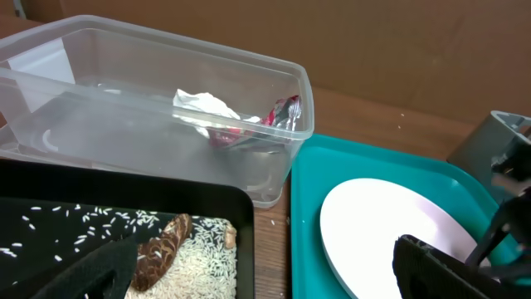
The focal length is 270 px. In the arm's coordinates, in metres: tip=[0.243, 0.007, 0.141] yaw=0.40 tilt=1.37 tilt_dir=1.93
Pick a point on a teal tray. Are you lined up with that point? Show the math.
Teal tray: pixel (332, 158)
Spot straight below the gripper: below the image
Offset right in the image ≈ 0.135 m
Offset up in the image ≈ 0.259 m
Image right, in the arm's axes = (cos(yaw), sin(yaw)) = (cos(0.40), sin(0.40)) = (0.921, 0.389)
Image up, in the arm's axes = (-sin(yaw), cos(yaw)) = (-0.389, 0.921)
Move = offset right * image right + offset up * image up = 0.135 * (0.921, 0.389) + 0.259 * (-0.389, 0.921) = (0.024, 0.291) m
Target = tip + move = (0.243, 0.007) + (0.024, 0.291) = (0.267, 0.298) m
Length of the move = sqrt(0.024^2 + 0.291^2) = 0.292 m
Lined up (within 0.02 m)? 0.292 >= 0.02, so no
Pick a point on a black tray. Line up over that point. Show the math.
Black tray: pixel (100, 217)
Spot straight below the gripper: below the image
Offset right in the image ≈ -0.123 m
Offset up in the image ≈ 0.104 m
Image right, in the arm's axes = (cos(yaw), sin(yaw)) = (cos(0.40), sin(0.40)) = (0.921, 0.389)
Image up, in the arm's axes = (-sin(yaw), cos(yaw)) = (-0.389, 0.921)
Move = offset right * image right + offset up * image up = -0.123 * (0.921, 0.389) + 0.104 * (-0.389, 0.921) = (-0.154, 0.048) m
Target = tip + move = (0.243, 0.007) + (-0.154, 0.048) = (0.089, 0.055) m
Length of the move = sqrt((-0.154)^2 + 0.048^2) = 0.161 m
Lined up before moving (within 0.02 m)? 0.161 >= 0.02, so no
